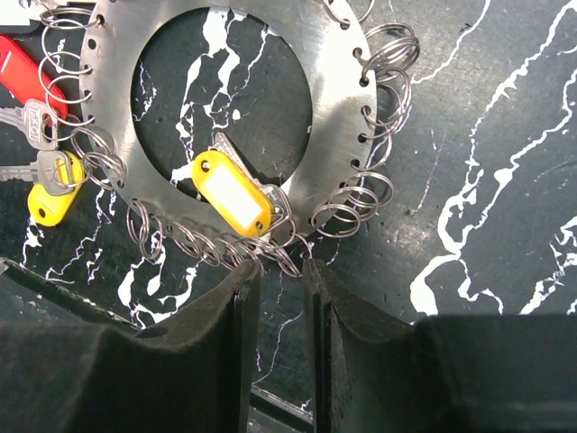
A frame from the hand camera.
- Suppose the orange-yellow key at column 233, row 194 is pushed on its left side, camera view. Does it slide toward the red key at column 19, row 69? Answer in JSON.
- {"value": "no"}
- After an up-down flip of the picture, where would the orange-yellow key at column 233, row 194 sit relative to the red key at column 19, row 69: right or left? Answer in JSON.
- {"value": "right"}
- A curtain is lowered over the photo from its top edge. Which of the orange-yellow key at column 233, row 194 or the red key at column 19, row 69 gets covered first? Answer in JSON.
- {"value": "the red key"}
